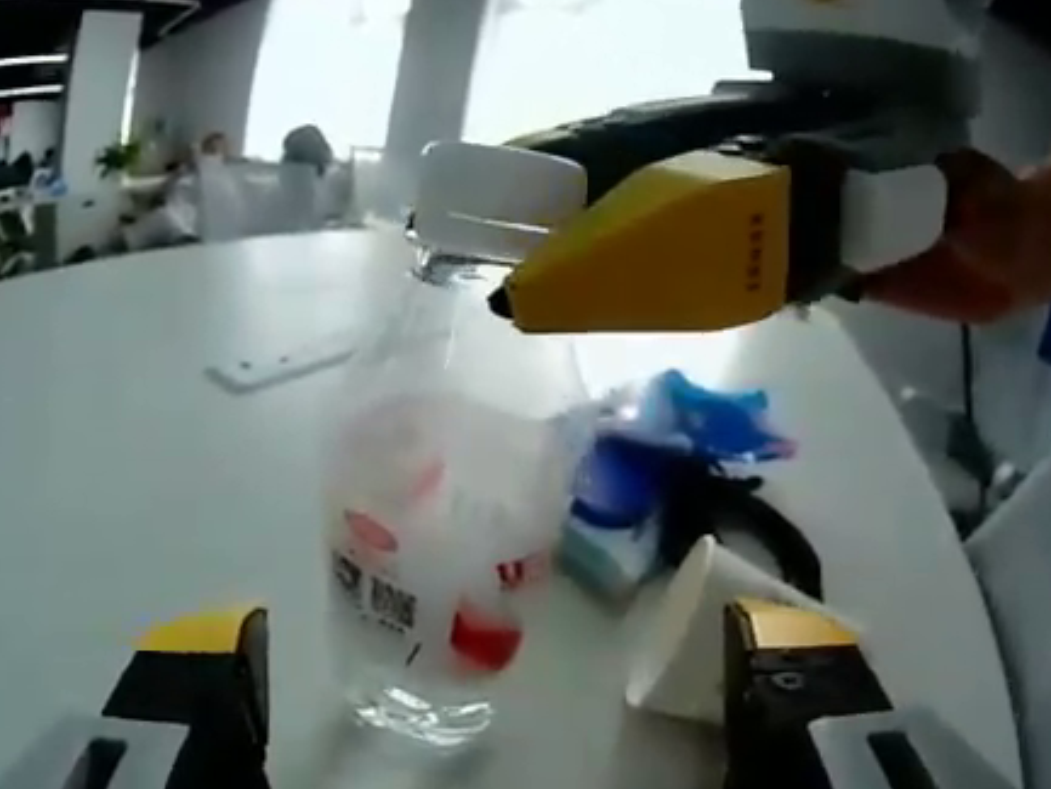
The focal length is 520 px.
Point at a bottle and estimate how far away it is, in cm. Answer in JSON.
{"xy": [457, 450], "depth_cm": 9.1}
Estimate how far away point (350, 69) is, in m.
2.99
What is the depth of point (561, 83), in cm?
238.0
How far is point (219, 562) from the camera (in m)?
0.21
